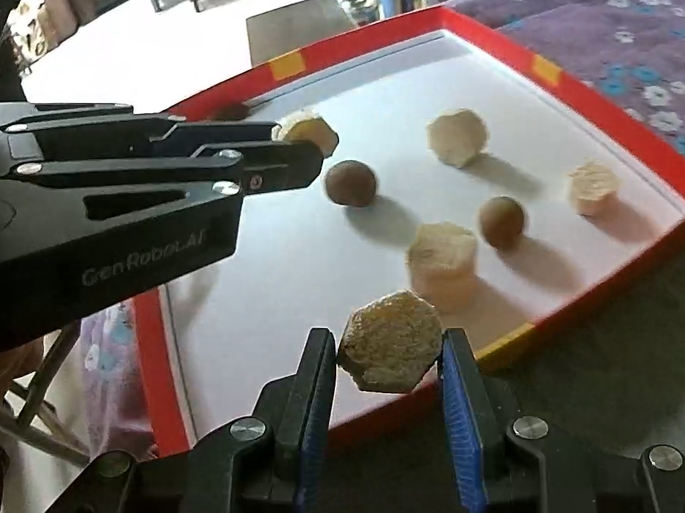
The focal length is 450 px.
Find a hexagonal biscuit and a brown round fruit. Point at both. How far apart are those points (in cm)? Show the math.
Hexagonal biscuit: pixel (392, 337), depth ≈ 11.3 cm
Brown round fruit: pixel (352, 183), depth ≈ 21.3 cm
Offset across the image ≈ 5.2 cm
Depth offset = 21.3 - 11.3 = 10.0 cm
Straight-line distance = √(offset across the image² + depth offset²) = √(5.2² + 10.0²) = 11.3 cm
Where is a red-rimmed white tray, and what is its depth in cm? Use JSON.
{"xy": [226, 328], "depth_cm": 19.4}
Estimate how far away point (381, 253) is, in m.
0.207
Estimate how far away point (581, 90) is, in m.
0.235
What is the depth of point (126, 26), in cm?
277.7
